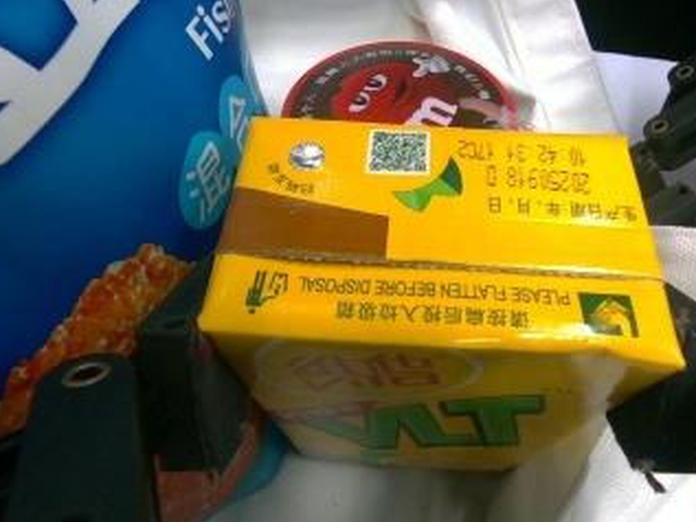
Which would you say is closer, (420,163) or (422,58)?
(420,163)

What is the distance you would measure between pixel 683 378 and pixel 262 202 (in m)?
0.062

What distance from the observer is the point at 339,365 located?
0.065 meters

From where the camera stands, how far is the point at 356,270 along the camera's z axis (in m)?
0.061

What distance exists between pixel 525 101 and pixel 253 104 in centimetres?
9.6

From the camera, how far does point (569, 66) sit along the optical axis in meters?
0.188

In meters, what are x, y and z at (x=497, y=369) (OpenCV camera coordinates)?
(0.020, 0.014, 0.062)

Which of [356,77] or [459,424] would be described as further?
[356,77]

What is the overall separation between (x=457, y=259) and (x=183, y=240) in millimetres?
41

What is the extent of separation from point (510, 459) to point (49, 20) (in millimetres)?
121

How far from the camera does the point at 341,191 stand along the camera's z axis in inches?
2.63

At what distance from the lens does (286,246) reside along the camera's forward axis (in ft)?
0.209

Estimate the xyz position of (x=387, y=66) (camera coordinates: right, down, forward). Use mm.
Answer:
(11, -55, 135)

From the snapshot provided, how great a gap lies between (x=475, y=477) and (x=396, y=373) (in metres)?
0.101

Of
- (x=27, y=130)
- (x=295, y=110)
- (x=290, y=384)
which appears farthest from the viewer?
(x=295, y=110)

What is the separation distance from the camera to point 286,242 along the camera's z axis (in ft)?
0.211

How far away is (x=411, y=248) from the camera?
62 mm

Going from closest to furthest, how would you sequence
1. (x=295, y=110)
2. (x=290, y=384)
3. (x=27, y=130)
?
(x=27, y=130), (x=290, y=384), (x=295, y=110)

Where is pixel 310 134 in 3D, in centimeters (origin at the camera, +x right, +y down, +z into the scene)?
(-0.6, -1.9, 7.2)

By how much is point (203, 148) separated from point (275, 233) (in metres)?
0.024

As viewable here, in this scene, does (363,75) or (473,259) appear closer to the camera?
(473,259)

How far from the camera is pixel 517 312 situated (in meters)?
0.057

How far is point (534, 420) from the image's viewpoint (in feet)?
0.266
